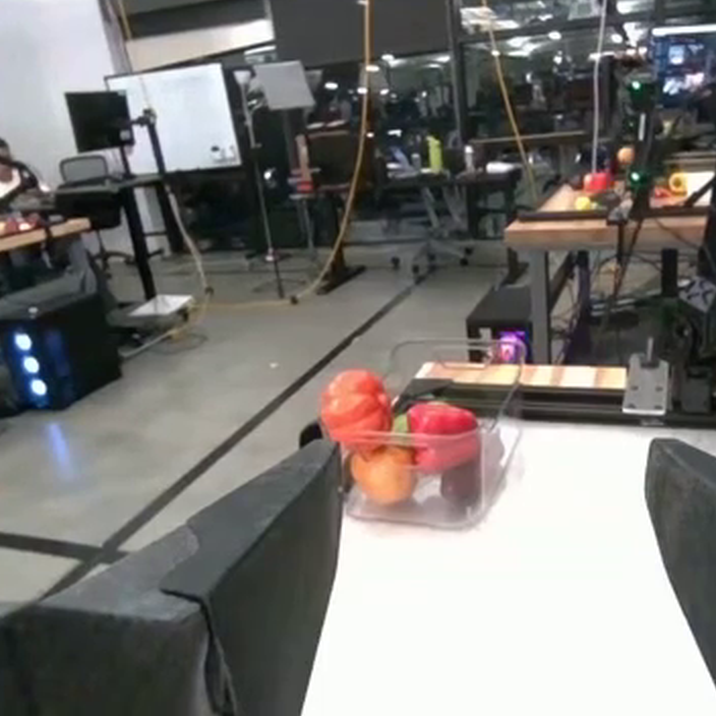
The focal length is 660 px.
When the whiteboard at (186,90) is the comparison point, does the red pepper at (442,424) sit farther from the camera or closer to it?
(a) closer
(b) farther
a
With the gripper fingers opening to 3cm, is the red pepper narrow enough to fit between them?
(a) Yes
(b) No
b
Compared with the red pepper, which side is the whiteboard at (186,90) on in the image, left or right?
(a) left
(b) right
a
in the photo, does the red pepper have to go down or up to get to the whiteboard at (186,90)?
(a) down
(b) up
b
